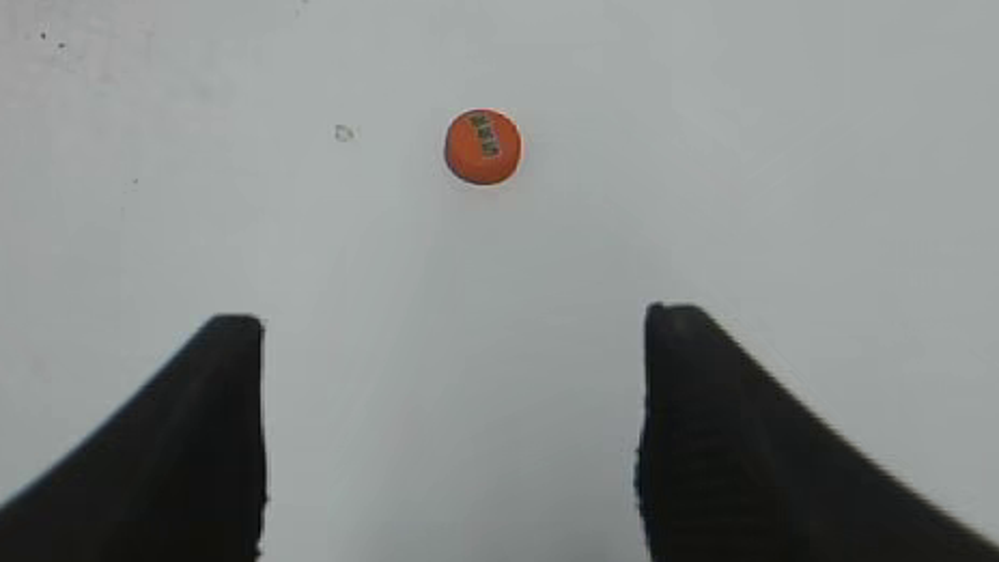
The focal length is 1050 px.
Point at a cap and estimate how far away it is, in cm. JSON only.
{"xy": [485, 145], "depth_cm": 40.1}
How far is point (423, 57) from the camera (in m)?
0.441
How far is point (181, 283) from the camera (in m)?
0.370
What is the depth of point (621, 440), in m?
0.349
